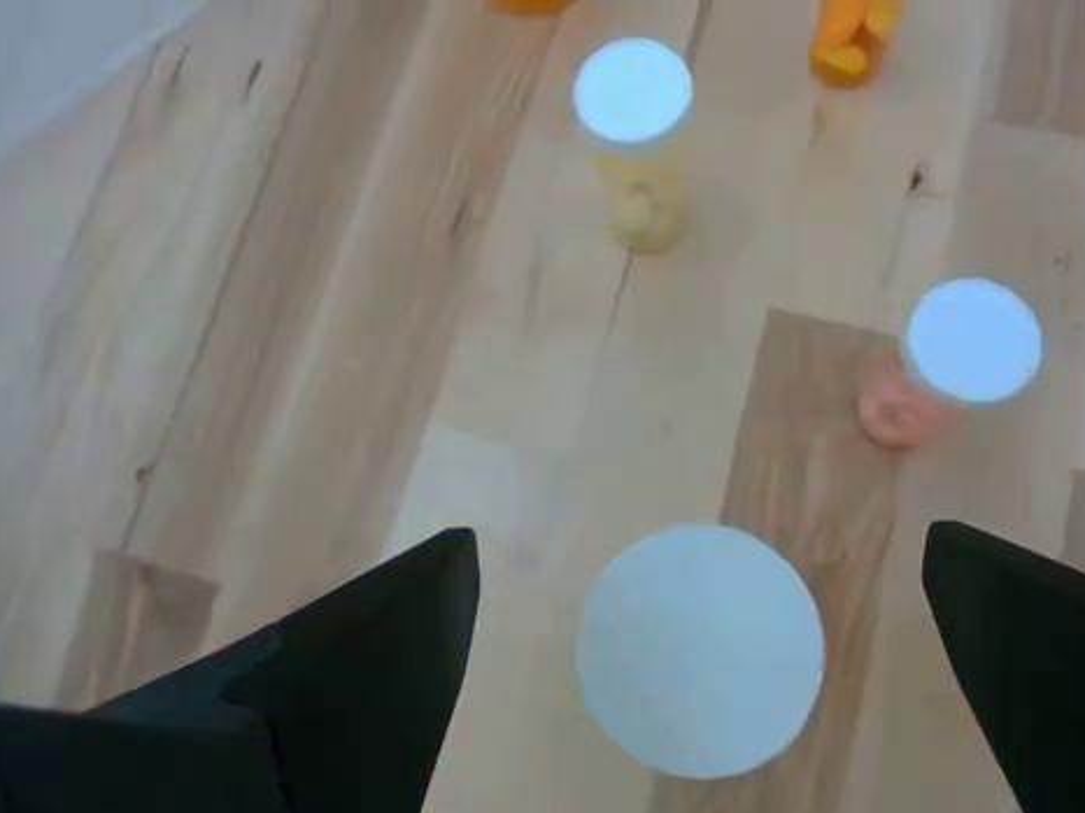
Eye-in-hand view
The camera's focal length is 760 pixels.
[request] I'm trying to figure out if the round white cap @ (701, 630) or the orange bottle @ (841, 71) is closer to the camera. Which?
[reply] the round white cap
